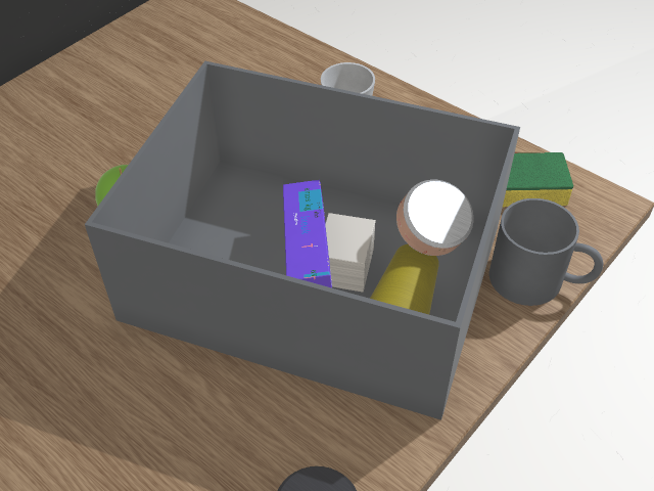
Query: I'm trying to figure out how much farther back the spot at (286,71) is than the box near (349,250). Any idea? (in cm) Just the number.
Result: 32.5
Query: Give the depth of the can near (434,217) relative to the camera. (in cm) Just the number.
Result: 94.1
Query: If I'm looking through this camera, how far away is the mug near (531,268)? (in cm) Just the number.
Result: 94.4
